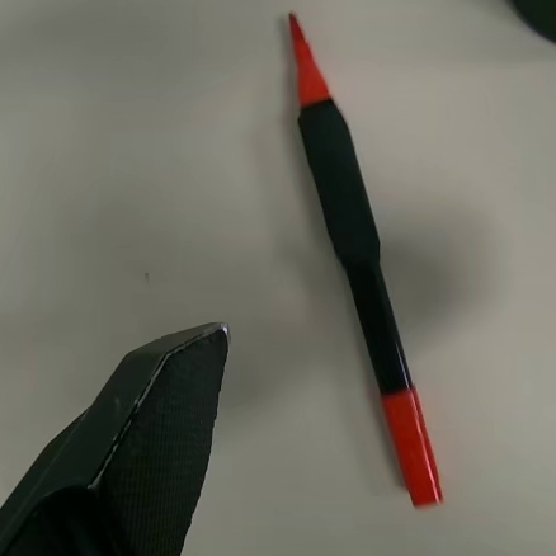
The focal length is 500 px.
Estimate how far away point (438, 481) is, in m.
0.142
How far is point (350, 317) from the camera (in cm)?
14.8
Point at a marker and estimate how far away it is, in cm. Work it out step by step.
Location: (324, 131)
Edge pixels: (292, 14), (427, 504)
Apparent size = sqrt((427 - 292)^2 + (504 - 14)^2) = 508 px
Actual size ≈ 14.6 cm
Distance = focal length * actual size / apparent size = 500 * 14.6 / 508 = 14.4 cm
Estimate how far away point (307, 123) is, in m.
0.139
